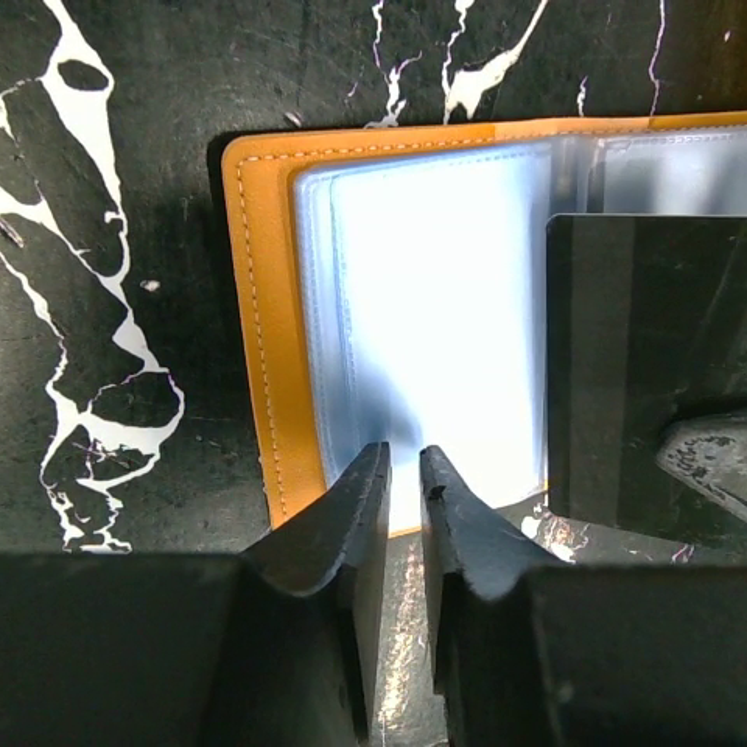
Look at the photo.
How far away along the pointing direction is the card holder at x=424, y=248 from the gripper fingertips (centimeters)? 2.7 cm
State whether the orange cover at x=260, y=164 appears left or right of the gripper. left
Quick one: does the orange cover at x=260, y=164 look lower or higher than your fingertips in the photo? higher
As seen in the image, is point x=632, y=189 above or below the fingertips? above
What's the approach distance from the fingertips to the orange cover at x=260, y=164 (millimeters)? 26 mm
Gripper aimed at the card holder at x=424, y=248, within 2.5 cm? no
